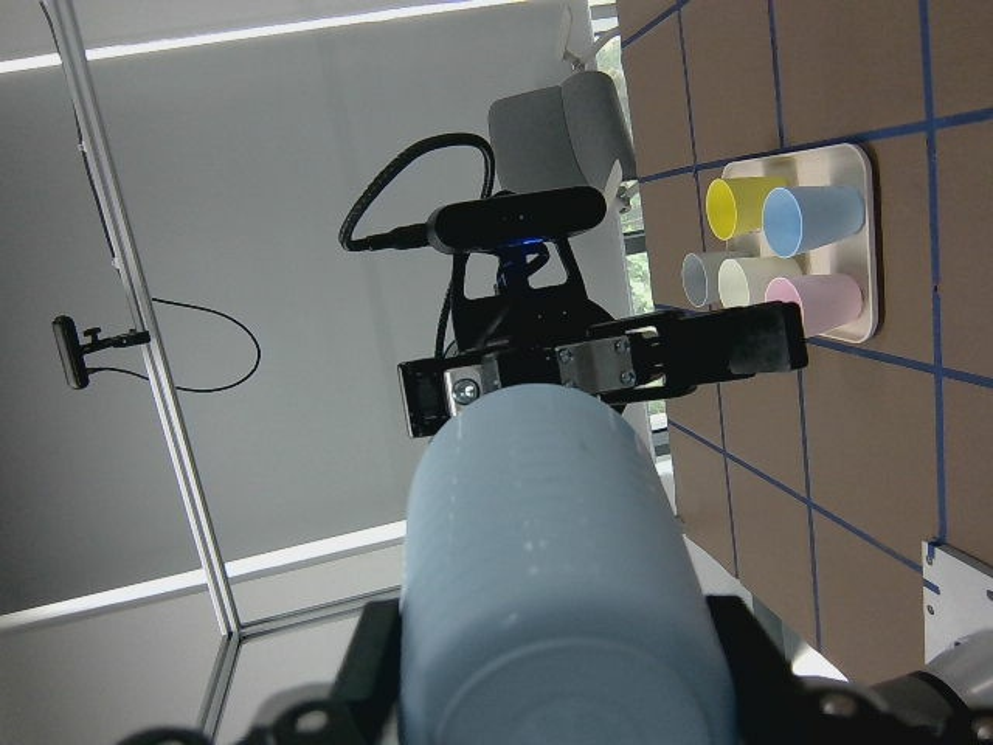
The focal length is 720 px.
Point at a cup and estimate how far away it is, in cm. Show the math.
Location: (804, 218)
Edge pixels: (810, 187), (816, 247)
Size in pixels = √((816 − 810)² + (247 − 187)²) = 60 px
Physical size ≈ 6.4 cm
Distance from the camera = focal length × physical size ÷ size in pixels = 720 × 6.4 ÷ 60 = 76.8 cm
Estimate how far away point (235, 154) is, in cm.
216.6
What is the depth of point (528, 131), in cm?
216.7
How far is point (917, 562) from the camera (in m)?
0.815
